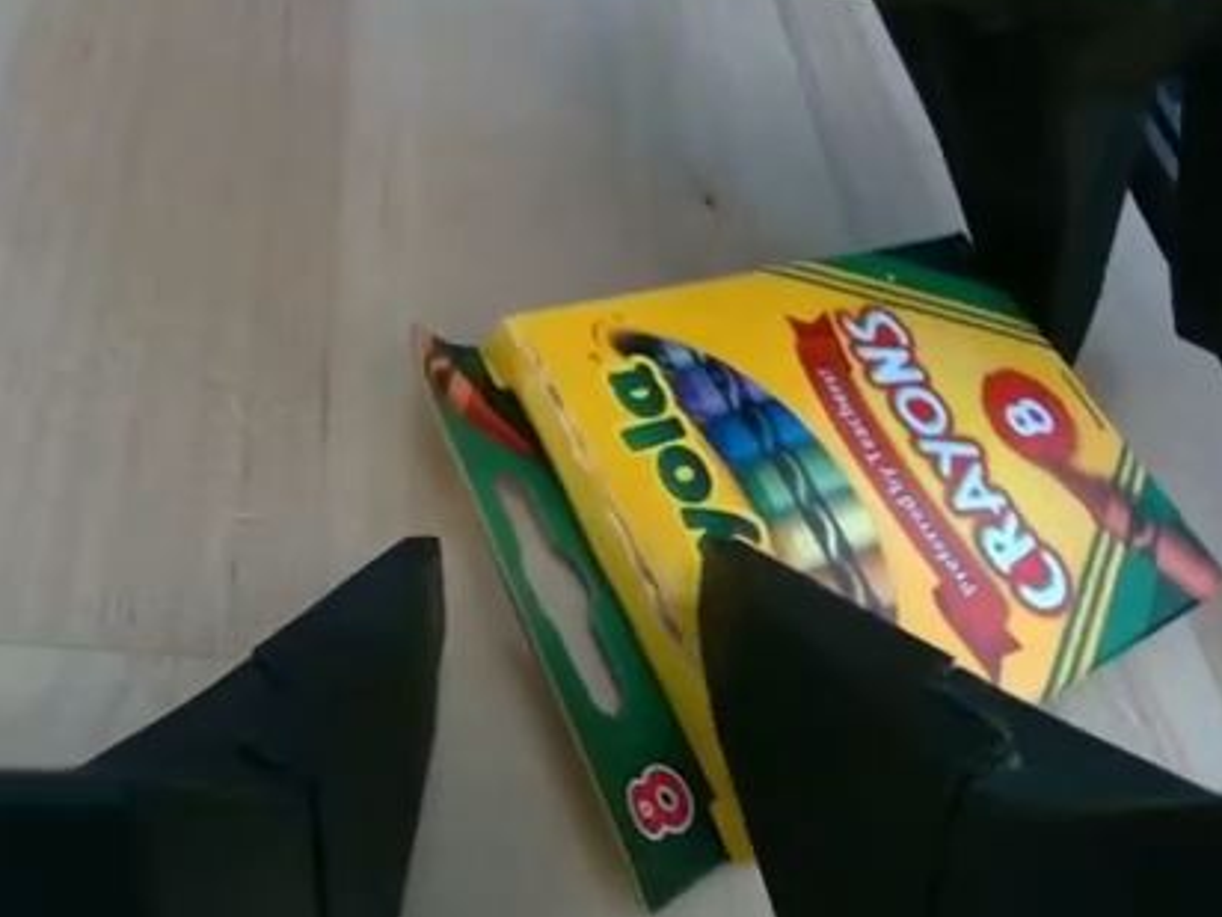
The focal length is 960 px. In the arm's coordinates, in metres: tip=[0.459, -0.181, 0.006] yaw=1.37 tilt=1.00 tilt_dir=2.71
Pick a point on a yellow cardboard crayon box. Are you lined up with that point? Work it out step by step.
Yellow cardboard crayon box: pixel (834, 411)
Spot straight below the gripper: (538, 612)
Error right in the image ~ 0.043 m
Error up in the image ~ 0.033 m
Image right, in the arm's axes = (cos(yaw), sin(yaw)) = (cos(1.37), sin(1.37)) = (0.199, 0.980)
Image up, in the arm's axes = (-sin(yaw), cos(yaw)) = (-0.980, 0.199)
Move = error right * image right + error up * image up = 0.043 * (0.199, 0.980) + 0.033 * (-0.980, 0.199) = (-0.024, 0.049) m
Goal = tip + move = (0.459, -0.181) + (-0.024, 0.049) = (0.435, -0.132) m
Distance to move = sqrt((-0.024)**2 + 0.049**2) = 0.055 m
Lined up (within 0.02 m)? 0.055 >= 0.02, so no
